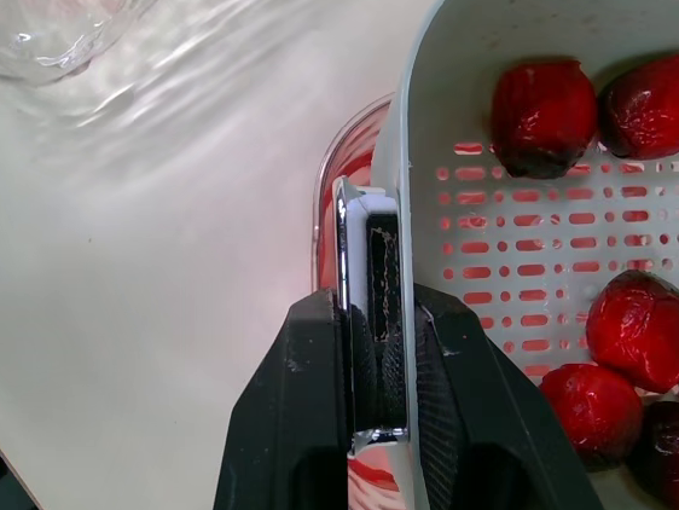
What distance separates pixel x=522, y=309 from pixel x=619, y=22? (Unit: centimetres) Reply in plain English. The distance from pixel x=522, y=309 to pixel x=619, y=22 is 8.2 cm.
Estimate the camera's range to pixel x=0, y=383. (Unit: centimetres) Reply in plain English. Looking through the camera, pixel x=0, y=383 is about 19.0 cm away.
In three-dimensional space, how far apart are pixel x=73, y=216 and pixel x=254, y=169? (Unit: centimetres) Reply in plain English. The estimated distance from pixel x=254, y=169 to pixel x=73, y=216 is 8.0 cm.
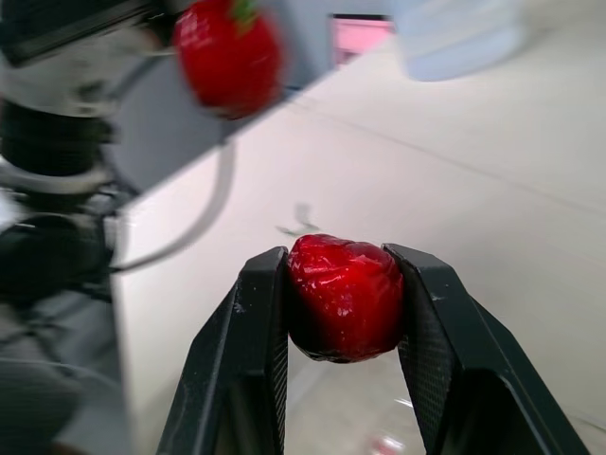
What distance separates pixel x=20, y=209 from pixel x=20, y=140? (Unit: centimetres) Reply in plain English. The distance from pixel x=20, y=209 to pixel x=20, y=140 is 4.6 cm.
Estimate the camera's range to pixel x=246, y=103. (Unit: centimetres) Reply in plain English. Looking through the camera, pixel x=246, y=103 is about 9.8 cm away.
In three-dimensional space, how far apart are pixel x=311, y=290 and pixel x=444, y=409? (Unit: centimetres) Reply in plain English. The estimated distance from pixel x=444, y=409 to pixel x=311, y=290 is 3.2 cm.
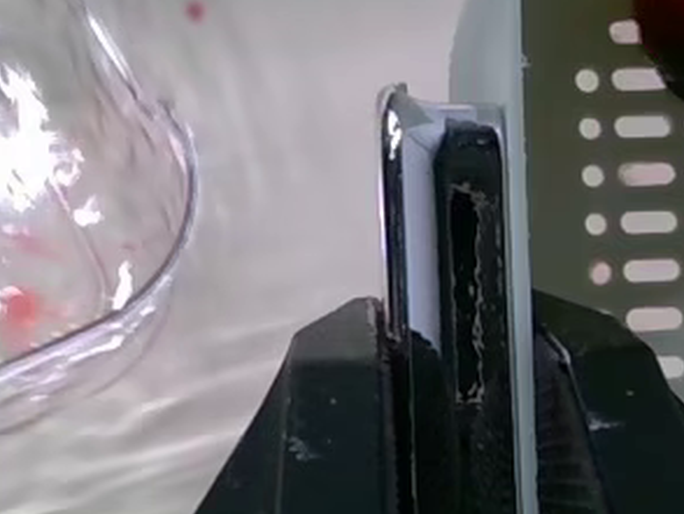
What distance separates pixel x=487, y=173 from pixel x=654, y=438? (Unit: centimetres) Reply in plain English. The distance from pixel x=487, y=173 to pixel x=654, y=438 is 2.7 cm.
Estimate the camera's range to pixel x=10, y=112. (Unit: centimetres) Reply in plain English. Looking through the camera, pixel x=10, y=112 is about 27.9 cm away.
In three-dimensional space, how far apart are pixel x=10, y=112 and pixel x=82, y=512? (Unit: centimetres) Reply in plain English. The estimated distance from pixel x=82, y=512 to pixel x=10, y=112 is 12.2 cm.
